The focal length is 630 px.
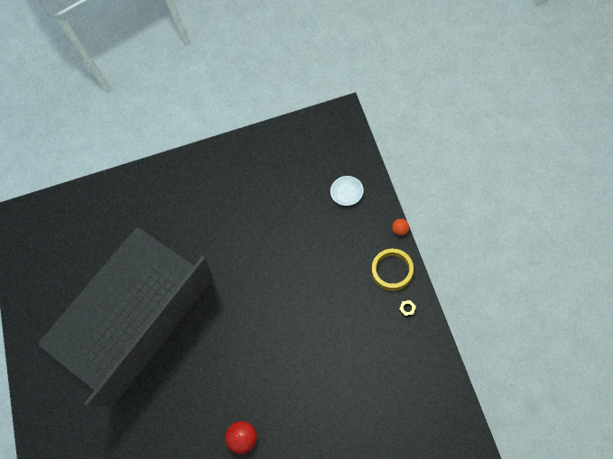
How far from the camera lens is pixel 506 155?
2328mm

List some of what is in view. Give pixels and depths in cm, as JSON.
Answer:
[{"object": "bowl", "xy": [347, 190], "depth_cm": 154.8}, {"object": "ball", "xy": [400, 226], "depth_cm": 145.9}, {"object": "laptop", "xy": [125, 315], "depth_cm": 147.4}]

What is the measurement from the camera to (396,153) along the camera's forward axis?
2.38 m

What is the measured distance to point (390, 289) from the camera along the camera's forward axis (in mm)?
1435

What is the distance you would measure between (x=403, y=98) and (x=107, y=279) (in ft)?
4.67

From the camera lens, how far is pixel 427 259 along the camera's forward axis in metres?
2.21

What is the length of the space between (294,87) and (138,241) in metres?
1.22

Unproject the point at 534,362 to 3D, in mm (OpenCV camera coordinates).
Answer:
(739, 434, 2028)

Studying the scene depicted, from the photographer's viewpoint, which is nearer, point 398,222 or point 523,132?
point 398,222

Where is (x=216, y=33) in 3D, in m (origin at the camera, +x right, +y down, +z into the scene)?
(-0.379, -0.823, 2.691)

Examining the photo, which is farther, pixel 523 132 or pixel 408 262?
pixel 523 132

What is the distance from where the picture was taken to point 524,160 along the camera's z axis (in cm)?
231.3

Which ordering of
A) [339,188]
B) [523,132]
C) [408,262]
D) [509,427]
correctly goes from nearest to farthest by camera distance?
[408,262]
[339,188]
[509,427]
[523,132]

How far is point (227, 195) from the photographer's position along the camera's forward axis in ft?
5.19

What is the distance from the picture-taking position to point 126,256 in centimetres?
153.3

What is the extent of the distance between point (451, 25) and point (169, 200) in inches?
61.30

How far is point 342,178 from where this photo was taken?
5.086 ft

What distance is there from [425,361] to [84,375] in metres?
0.76
